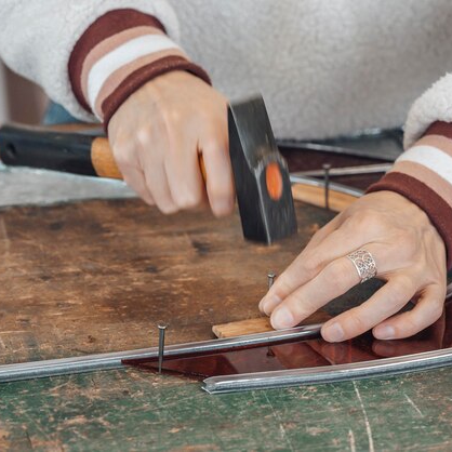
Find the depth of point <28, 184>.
5ft
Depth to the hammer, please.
4ft
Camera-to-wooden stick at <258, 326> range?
4ft
